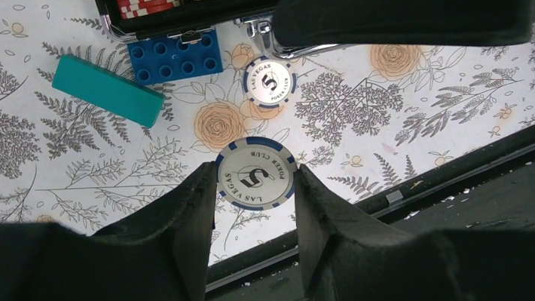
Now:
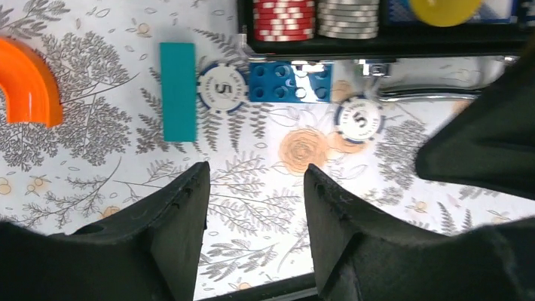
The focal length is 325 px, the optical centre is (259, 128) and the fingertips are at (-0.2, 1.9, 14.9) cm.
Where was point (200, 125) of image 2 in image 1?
[106, 118]
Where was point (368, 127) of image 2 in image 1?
[280, 88]
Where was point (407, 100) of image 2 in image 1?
[314, 52]
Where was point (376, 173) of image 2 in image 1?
[302, 134]
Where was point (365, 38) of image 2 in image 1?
out of view
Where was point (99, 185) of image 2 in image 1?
[22, 197]
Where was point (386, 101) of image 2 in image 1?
[290, 57]
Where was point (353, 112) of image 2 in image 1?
[260, 75]
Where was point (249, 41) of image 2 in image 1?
[114, 21]
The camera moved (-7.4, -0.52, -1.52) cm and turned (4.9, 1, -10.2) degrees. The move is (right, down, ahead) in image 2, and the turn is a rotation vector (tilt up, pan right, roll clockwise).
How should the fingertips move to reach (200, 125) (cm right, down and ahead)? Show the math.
Match in image 1: (106, 118)
Lens distortion: small
Corrected for the turn = (106, 118) rotated by (-4.9, -1, 10.2) degrees = (101, 118)
Disparity in x = 101 - 200 = -99 px
Pixels from centre = 101 - 259 = -158 px
Depth = (focal length * move right - pixels from centre * move ahead) / disparity = (325 * (-7.4) - (-158) * (-1.52)) / (-99) = (-2405 - 240.16) / (-99) = -2645.16 / (-99) = 26.7 cm
Right of the camera = (x - centre x) * depth / focal length = (200 - 259) * 26.7 / 325 = -4.8 cm
Down from the camera = (y - centre y) * depth / focal length = (125 - 128) * 26.7 / 325 = -0.2 cm
Offset = (right, down, depth) - fingertips = (-4.8, -0.2, 26.7) - (-0.2, 1.9, 14.9) = (-4.6, -2.1, 11.8) cm
Is that point where the fingertips would close? no
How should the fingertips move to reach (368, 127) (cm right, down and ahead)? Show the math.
Match in image 1: (280, 88)
Lens distortion: small
Corrected for the turn = (280, 88) rotated by (-4.9, -1, 10.2) degrees = (278, 120)
Disparity in x = 278 - 368 = -90 px
Pixels from centre = 278 - 259 = 19 px
Depth = (focal length * move right - pixels from centre * move ahead) / disparity = (325 * (-7.4) - 19 * (-1.52)) / (-90) = (-2405 - (-28.88)) / (-90) = -2376.12 / (-90) = 26.4 cm
Right of the camera = (x - centre x) * depth / focal length = (368 - 259) * 26.4 / 325 = 8.9 cm
Down from the camera = (y - centre y) * depth / focal length = (127 - 128) * 26.4 / 325 = -0.1 cm
Offset = (right, down, depth) - fingertips = (8.9, -0.1, 26.4) - (-0.2, 1.9, 14.9) = (9.1, -2.0, 11.5) cm
Is that point where the fingertips would close? no
